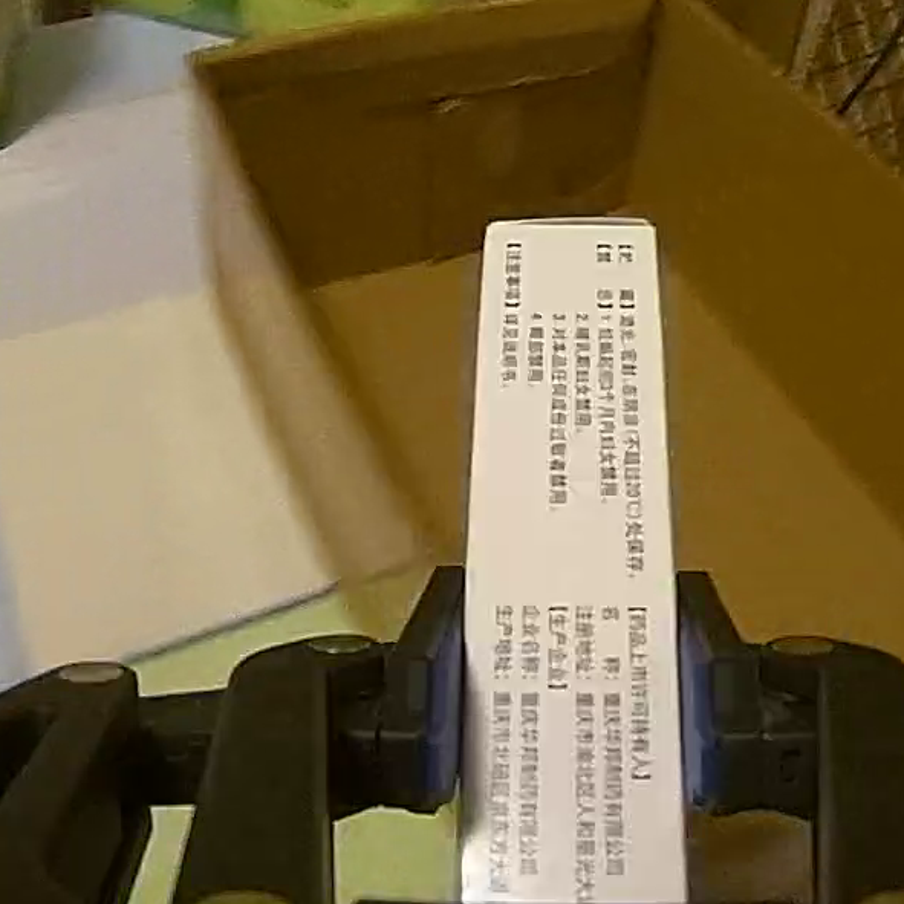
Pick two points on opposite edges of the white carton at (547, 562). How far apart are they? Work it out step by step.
Real size ≈ 2.5 cm
Edges: (467, 562), (672, 562)
Size in the image = 672 - 467 = 205 px
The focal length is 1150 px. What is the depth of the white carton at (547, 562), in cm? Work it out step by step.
Distance = focal length * real size / size in the image = 1150 * 2.5 / 205 = 14.0 cm
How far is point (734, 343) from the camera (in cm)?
50.6
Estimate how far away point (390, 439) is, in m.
0.441
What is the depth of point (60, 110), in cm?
57.8
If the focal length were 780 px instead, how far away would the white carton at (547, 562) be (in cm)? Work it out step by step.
Distance = focal length * real size / size in the image = 780 * 2.5 / 205 = 9.5 cm
